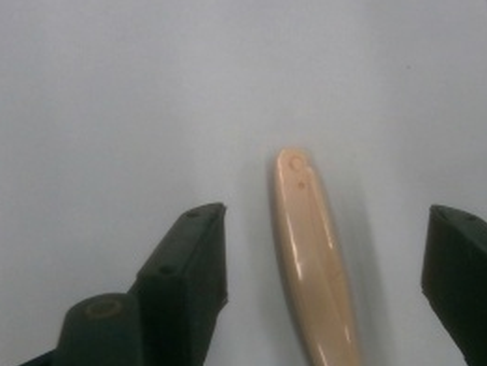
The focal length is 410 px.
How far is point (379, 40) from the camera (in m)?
0.14
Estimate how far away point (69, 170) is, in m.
0.13
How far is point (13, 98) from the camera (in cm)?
12.8
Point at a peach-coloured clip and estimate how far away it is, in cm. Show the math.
Pixel: (306, 236)
Endpoints: (290, 287), (344, 273)
Apparent size = sqrt((344 - 290)**2 + (287 - 273)**2) = 56 px
Physical size ~ 1.7 cm
Depth = focal length * physical size / apparent size = 410 * 1.7 / 56 = 12.4 cm
